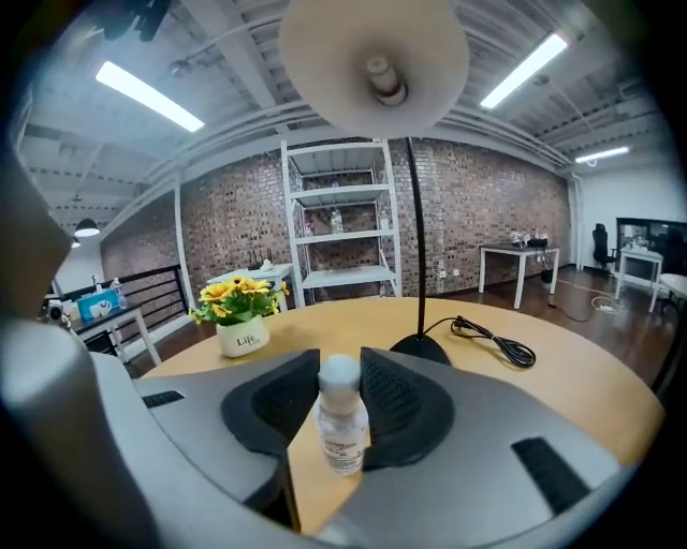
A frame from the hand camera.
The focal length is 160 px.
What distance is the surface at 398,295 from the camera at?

Approximately 1.57 m

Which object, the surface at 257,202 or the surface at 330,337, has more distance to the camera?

The surface at 257,202

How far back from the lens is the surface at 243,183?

Approximately 2.01 m

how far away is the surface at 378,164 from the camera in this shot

Approximately 1.93 m

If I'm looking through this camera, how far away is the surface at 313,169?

Approximately 1.82 m

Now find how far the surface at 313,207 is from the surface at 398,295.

Approximately 1.48 m

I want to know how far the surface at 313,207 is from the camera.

Approximately 2.02 m

